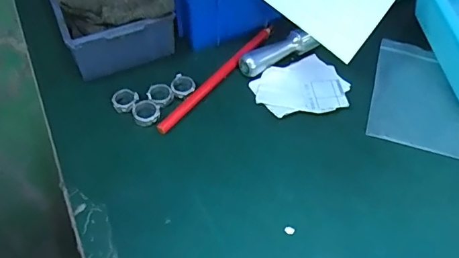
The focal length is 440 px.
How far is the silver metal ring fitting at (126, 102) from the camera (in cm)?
37.8
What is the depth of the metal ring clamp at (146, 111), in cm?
37.5
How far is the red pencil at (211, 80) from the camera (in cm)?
40.3
